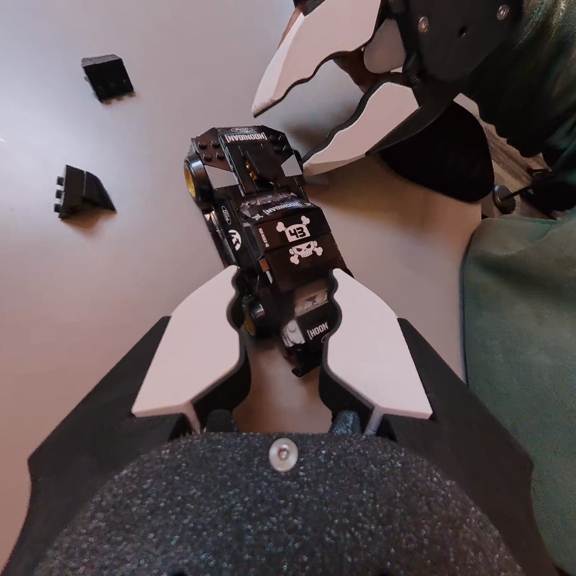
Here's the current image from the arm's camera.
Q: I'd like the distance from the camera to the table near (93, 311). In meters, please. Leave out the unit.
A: 0.13
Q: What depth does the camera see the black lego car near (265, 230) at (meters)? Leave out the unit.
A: 0.13
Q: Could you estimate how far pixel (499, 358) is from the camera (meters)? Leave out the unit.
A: 0.21
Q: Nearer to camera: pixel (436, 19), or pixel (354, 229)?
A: pixel (436, 19)
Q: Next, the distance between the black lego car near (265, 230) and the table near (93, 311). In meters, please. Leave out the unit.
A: 0.10
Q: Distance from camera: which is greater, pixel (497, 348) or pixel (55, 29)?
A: pixel (497, 348)
